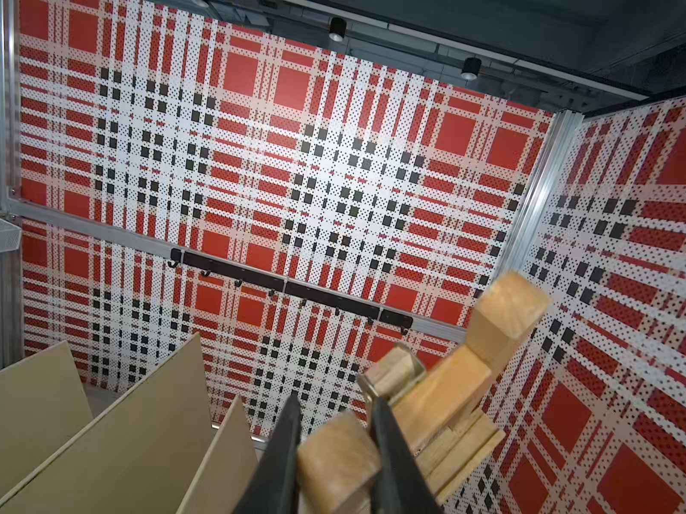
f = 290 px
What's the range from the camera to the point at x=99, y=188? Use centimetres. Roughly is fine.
Roughly 66 cm.
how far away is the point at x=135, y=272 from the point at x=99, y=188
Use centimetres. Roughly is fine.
Best guess: 21 cm.
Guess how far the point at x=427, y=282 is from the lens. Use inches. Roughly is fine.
28 in from the camera.
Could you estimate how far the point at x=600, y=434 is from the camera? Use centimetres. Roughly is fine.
It's about 42 cm away.
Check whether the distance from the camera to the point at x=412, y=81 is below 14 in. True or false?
false
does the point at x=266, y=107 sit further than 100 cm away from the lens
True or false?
false
